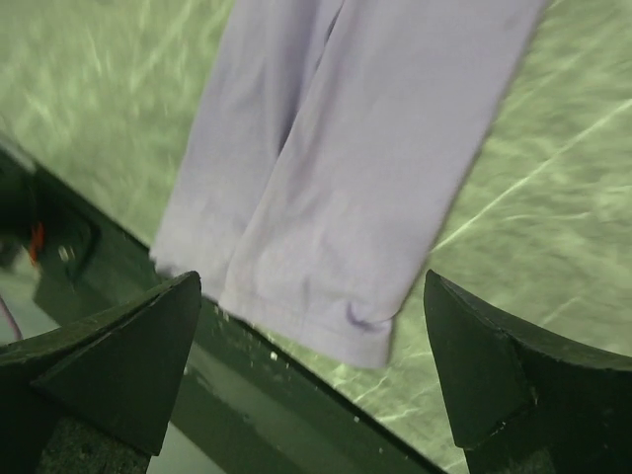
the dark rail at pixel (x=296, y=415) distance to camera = 302 mm
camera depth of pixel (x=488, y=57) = 246 mm
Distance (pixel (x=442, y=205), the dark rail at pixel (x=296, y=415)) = 194 mm
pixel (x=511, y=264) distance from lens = 247 mm
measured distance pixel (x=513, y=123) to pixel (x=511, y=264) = 89 mm
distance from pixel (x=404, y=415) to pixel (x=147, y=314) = 226 mm
